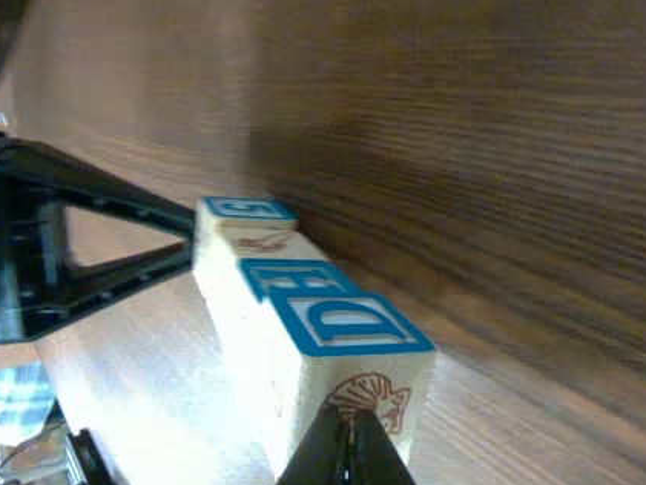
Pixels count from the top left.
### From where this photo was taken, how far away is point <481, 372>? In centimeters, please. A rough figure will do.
13 cm

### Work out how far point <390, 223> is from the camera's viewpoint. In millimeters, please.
153 mm

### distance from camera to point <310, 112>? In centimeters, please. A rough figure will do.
18 cm

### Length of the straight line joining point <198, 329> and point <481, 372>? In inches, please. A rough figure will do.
7 in

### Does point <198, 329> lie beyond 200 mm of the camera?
Yes

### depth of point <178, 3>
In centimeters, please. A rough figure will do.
27 cm

